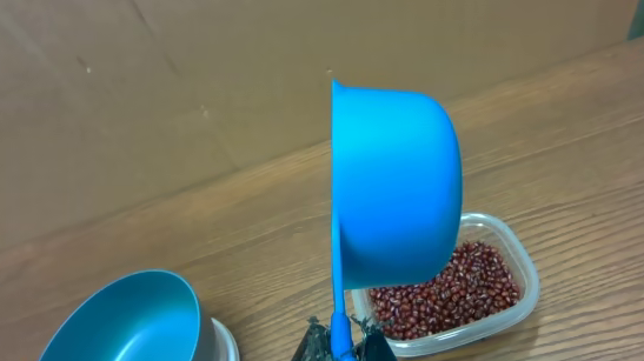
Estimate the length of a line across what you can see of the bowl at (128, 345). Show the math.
Physical span ≈ 16.7 cm
Opposite edges: (47, 345), (217, 345)
Span in pixels = 217 - 47 = 170 px
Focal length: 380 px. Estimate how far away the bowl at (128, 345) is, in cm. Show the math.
Distance = focal length · physical span / span in pixels = 380 · 16.7 / 170 = 37.3 cm
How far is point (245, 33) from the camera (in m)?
0.491
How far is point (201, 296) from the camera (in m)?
0.488
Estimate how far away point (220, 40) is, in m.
0.492
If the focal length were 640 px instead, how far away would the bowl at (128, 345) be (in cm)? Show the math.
Distance = focal length · physical span / span in pixels = 640 · 16.7 / 170 = 62.9 cm
